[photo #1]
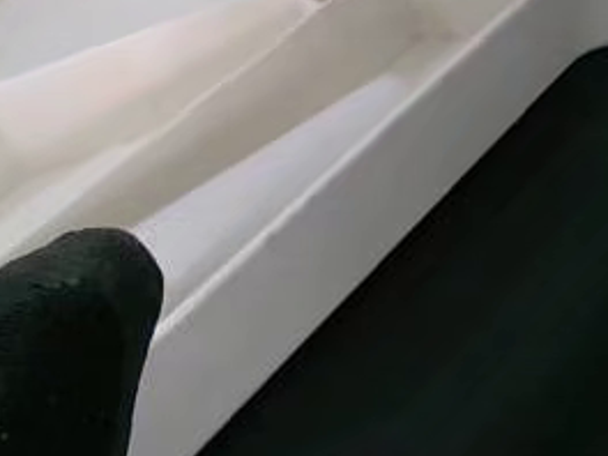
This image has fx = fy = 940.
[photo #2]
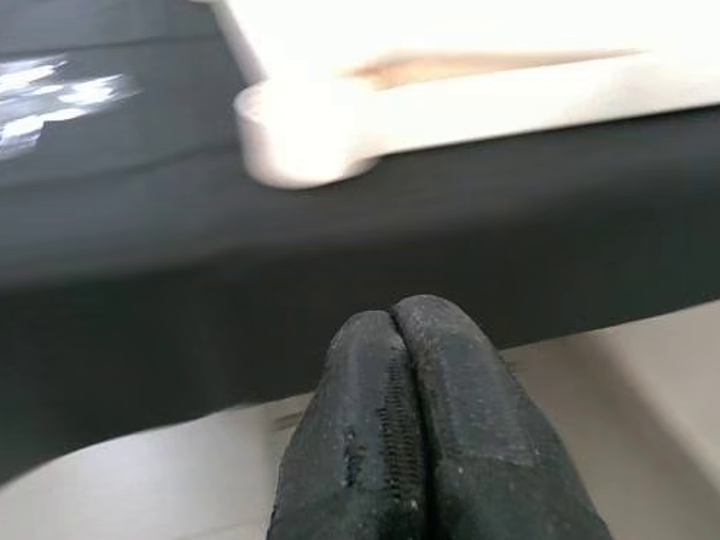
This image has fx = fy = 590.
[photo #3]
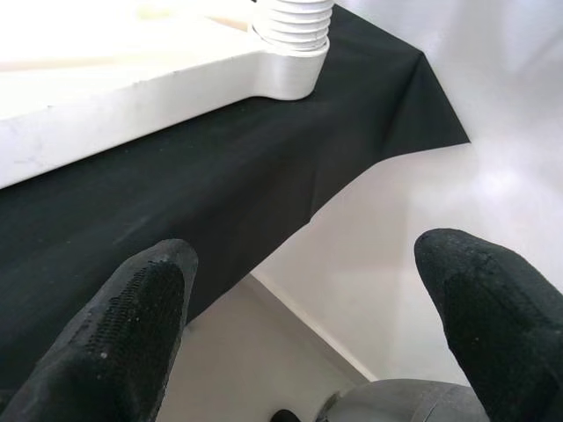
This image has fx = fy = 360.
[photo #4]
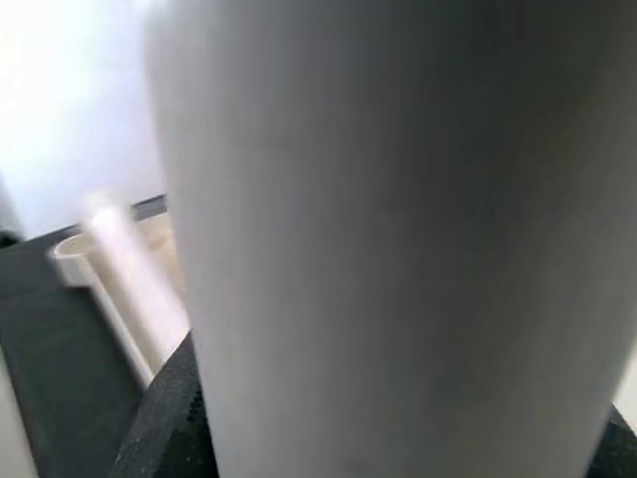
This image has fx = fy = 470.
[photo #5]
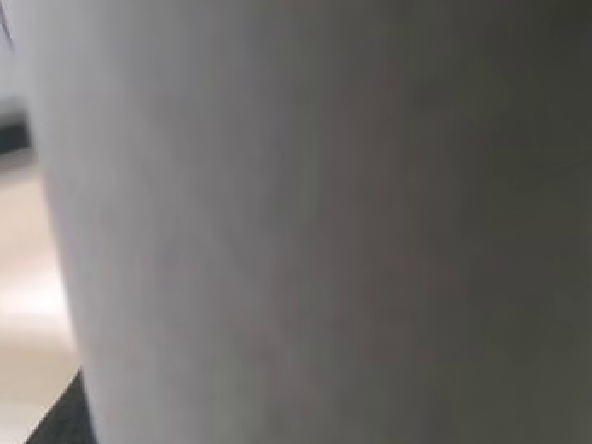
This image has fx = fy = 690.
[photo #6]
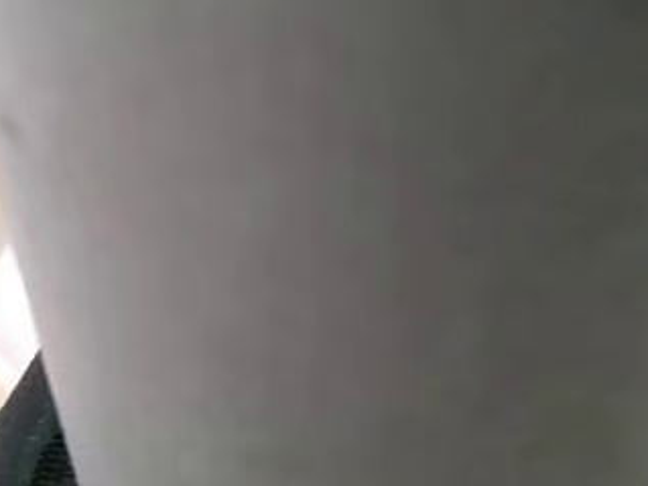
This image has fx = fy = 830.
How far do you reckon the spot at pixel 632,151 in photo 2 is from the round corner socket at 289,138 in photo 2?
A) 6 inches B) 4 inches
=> A)
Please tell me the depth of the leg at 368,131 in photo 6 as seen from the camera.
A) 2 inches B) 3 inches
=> B)
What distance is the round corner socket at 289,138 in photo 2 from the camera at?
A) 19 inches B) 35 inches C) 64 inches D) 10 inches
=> D)
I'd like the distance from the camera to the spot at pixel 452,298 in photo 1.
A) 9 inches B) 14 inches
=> A)
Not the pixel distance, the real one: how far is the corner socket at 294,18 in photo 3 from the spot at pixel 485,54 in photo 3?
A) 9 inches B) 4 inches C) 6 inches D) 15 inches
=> A)
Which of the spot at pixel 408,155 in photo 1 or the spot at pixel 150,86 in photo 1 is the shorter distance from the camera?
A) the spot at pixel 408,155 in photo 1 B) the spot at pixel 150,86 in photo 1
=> A)
